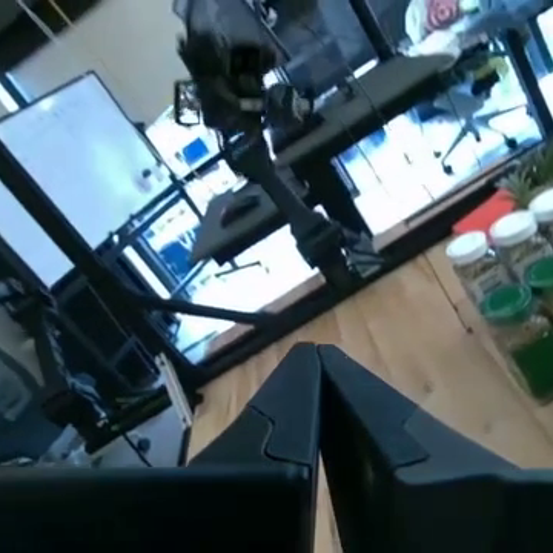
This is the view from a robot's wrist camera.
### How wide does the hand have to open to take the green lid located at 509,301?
Around 4.2 cm, I'd say.

